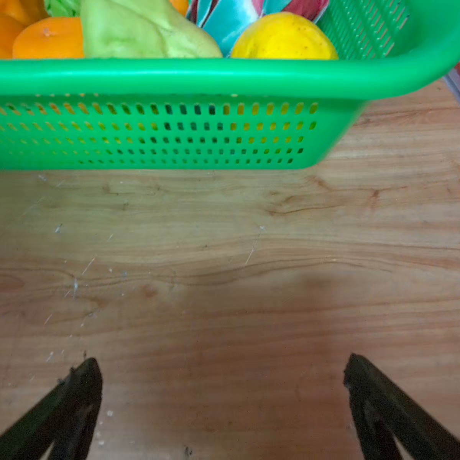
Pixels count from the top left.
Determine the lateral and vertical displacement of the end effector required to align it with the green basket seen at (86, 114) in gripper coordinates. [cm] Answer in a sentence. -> To center the green basket seen at (86, 114) on the tool axis, the gripper moves 8 centimeters to the left and 8 centimeters up.
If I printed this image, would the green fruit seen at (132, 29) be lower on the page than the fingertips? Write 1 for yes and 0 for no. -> 0.
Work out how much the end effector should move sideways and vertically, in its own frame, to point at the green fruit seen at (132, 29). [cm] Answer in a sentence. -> In the gripper's own frame, pointing the fingers straight at the green fruit seen at (132, 29) calls for a shift of 6 centimeters to the left and 12 centimeters up.
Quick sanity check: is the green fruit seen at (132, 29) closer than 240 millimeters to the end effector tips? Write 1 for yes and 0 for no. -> 1
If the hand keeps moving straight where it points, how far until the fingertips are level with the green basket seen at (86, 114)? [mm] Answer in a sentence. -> Depth-wise, along the approach, the green basket seen at (86, 114) lies in front of the fingers by 88 millimeters.
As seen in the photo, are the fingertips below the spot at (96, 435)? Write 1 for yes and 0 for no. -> 0.
